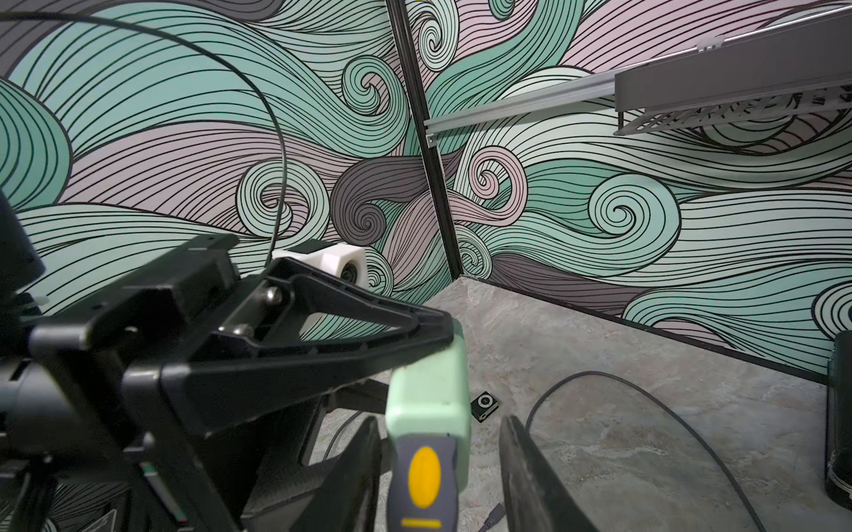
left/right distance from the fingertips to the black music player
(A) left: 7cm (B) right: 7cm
B
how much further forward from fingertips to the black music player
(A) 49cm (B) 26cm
B
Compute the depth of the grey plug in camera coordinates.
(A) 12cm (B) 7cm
B
